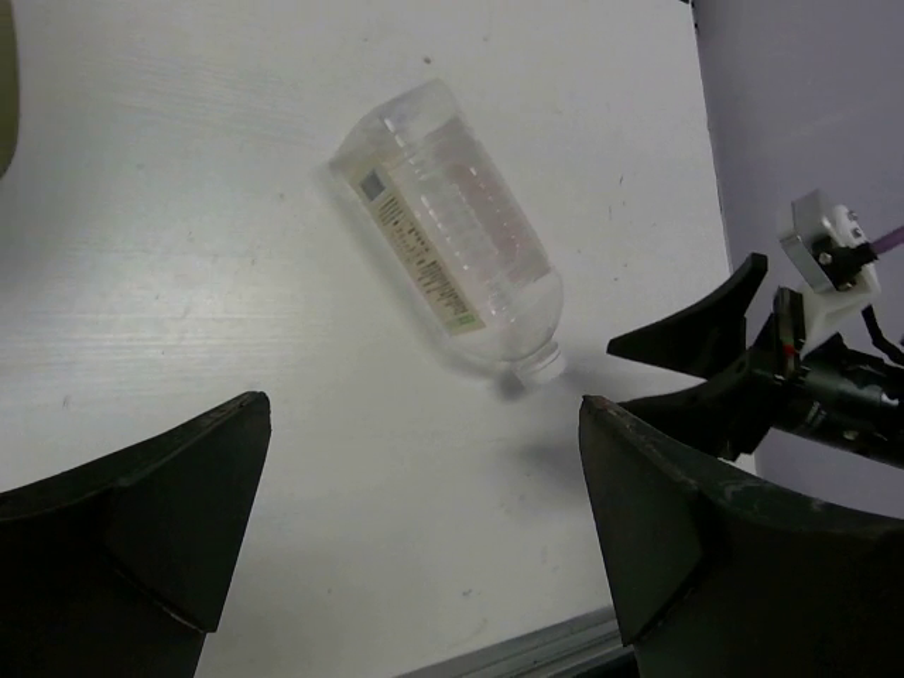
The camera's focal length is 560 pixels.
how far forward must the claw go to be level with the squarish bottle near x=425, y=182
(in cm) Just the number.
23.1
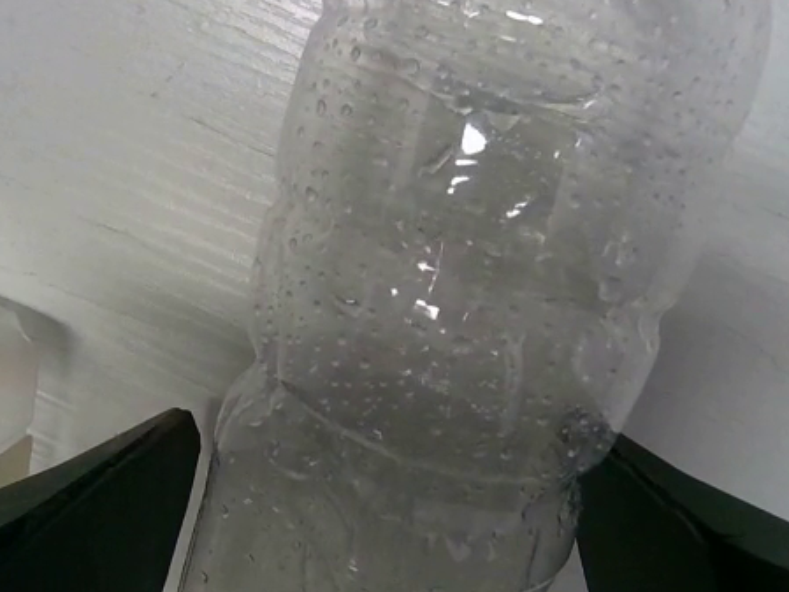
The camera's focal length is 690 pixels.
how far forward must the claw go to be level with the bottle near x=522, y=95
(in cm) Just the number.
2.2
